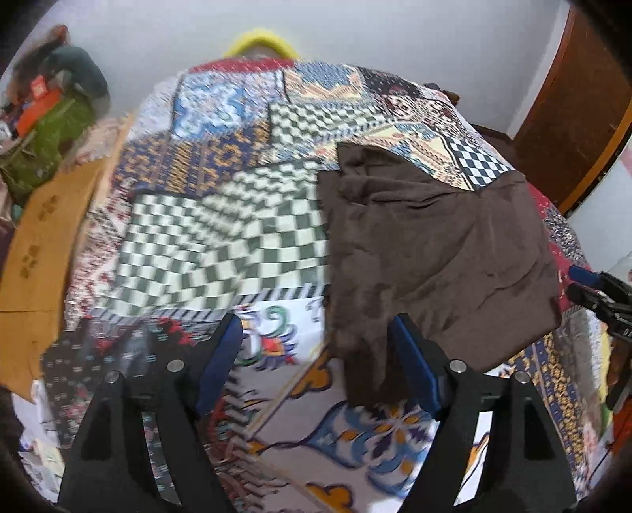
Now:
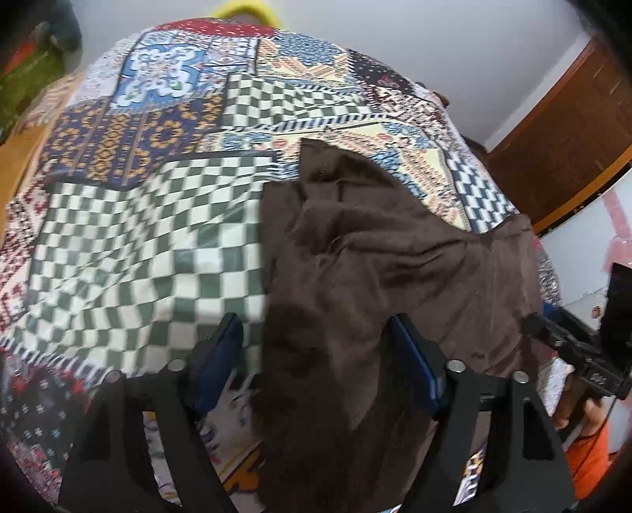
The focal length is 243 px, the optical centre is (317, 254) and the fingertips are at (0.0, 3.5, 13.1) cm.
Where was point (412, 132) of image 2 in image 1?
[419, 128]
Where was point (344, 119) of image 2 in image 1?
[365, 127]
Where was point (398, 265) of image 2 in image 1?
[408, 207]
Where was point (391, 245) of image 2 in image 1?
[403, 194]
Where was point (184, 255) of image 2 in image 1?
[269, 221]
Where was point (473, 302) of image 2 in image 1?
[473, 233]
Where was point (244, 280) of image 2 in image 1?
[312, 233]
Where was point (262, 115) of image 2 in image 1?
[302, 133]
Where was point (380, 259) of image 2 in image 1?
[396, 205]
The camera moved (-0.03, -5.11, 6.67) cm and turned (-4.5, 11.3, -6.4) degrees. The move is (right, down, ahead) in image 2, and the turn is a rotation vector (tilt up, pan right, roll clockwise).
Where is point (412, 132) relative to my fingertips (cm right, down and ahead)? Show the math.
Same point in image 1: (419, 128)
Lens distortion: too large to triangulate
Estimated depth ≈ 23.8 cm
Right of the camera ≈ 10.9 cm
Down from the camera ≈ -13.9 cm
From the fingertips = (right, down, depth) − fingertips = (10.9, -13.9, 23.8) − (0.0, 3.5, 13.1) = (10.9, -17.4, 10.7) cm
Would the fingertips close on that exact spot? no
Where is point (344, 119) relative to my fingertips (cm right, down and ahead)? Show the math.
Same point in image 1: (365, 127)
Lens distortion: too large to triangulate
Estimated depth ≈ 24.1 cm
Right of the camera ≈ 3.0 cm
Down from the camera ≈ -15.1 cm
From the fingertips = (right, down, depth) − fingertips = (3.0, -15.1, 24.1) − (0.0, 3.5, 13.1) = (3.0, -18.6, 11.0) cm
Would the fingertips close on that exact spot? no
